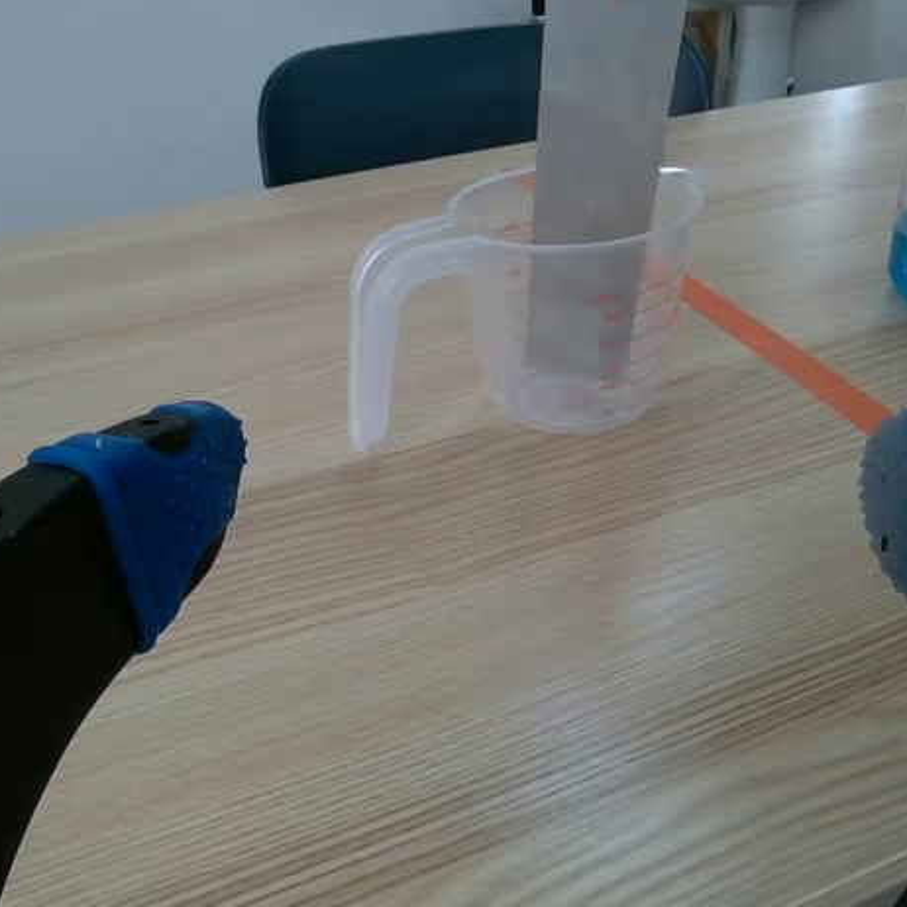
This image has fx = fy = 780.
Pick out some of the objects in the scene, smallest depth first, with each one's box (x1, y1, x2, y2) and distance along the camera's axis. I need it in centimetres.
- clear plastic measuring cup: [349, 169, 703, 448], 27.6 cm
- orange strip: [681, 275, 889, 436], 33.5 cm
- dark blue chair: [257, 24, 711, 187], 71.1 cm

